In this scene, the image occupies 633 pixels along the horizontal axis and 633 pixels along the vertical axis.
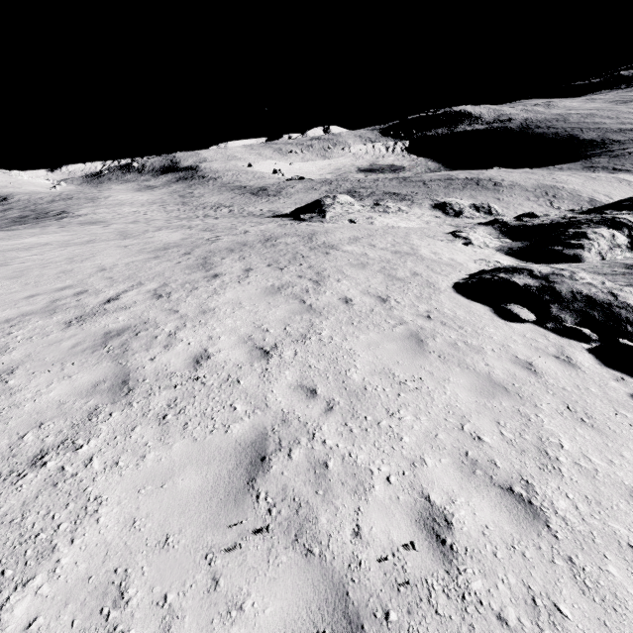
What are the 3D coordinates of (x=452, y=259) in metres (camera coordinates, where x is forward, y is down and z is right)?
(14.83, -2.70, 6.34)

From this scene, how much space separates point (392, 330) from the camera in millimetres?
6890

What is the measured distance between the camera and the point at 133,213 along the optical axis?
43517 millimetres

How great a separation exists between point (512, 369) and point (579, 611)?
3814mm

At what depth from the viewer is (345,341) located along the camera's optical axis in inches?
247

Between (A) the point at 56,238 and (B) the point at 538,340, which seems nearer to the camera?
(B) the point at 538,340

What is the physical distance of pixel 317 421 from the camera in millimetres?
4214

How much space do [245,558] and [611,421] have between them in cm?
545

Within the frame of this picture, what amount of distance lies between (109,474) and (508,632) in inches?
149

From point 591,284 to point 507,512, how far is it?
822 cm

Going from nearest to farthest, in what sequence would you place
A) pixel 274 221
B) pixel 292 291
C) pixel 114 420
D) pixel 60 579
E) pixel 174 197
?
pixel 60 579, pixel 114 420, pixel 292 291, pixel 274 221, pixel 174 197

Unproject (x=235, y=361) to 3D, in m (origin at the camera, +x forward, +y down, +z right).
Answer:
(5.41, 0.76, -1.39)

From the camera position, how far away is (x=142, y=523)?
2.89m

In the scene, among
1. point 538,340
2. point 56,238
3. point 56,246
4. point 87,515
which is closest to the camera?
point 87,515

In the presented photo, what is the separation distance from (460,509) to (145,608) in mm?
2855

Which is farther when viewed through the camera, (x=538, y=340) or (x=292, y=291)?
(x=292, y=291)

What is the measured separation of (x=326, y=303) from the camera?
802cm

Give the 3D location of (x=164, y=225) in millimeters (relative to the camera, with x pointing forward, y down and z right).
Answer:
(25898, -7477, -12406)

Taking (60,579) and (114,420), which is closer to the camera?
(60,579)

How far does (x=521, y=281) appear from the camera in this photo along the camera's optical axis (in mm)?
9149

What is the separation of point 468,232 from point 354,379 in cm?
2201

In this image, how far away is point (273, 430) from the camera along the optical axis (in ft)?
13.2

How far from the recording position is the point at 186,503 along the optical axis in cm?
309
